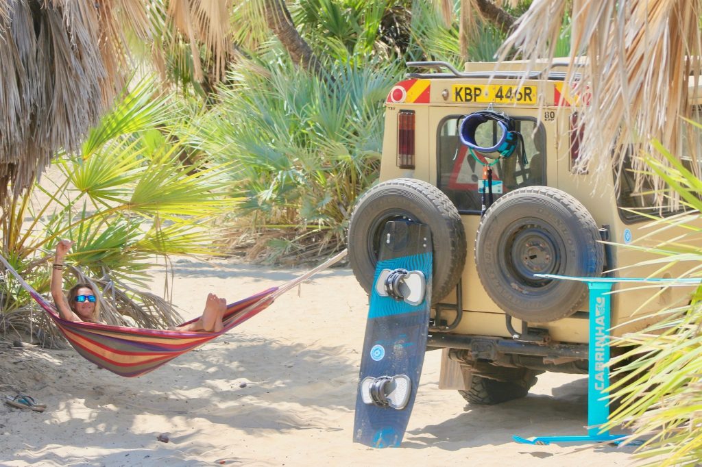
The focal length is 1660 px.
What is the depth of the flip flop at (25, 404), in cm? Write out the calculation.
Endpoints: (4, 399), (46, 406)
Physical span ≈ 29.4 cm
Apparent span = √((46 − 4)² + (406 − 399)²) = 43 px
Distance from the camera = focal length × physical span ÷ apparent span = 1660 × 29.4 ÷ 43 = 1135.0 cm
